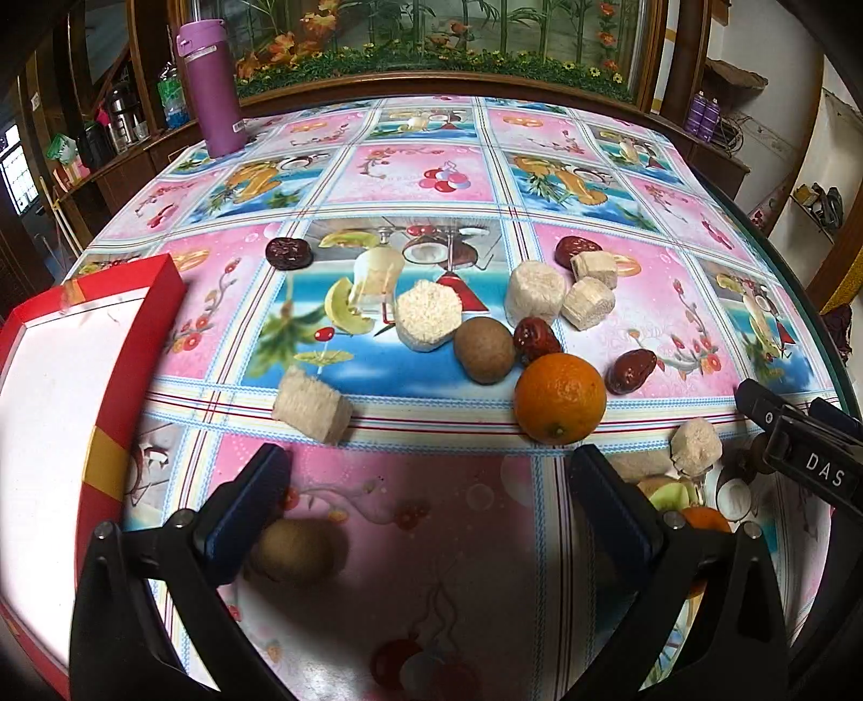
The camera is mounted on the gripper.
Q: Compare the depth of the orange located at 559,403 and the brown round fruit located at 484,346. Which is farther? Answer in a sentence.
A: Comparing the orange located at 559,403 with the brown round fruit located at 484,346, the object at greater depth is the brown round fruit.
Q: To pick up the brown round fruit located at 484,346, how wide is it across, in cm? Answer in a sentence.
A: The width of the brown round fruit located at 484,346 is 2.2cm.
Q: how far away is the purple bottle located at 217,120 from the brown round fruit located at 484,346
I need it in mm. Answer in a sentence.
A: The distance from the brown round fruit located at 484,346 to the purple bottle located at 217,120 is 463mm.
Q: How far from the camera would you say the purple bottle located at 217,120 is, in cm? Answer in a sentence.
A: The depth of the purple bottle located at 217,120 is 28.8cm.
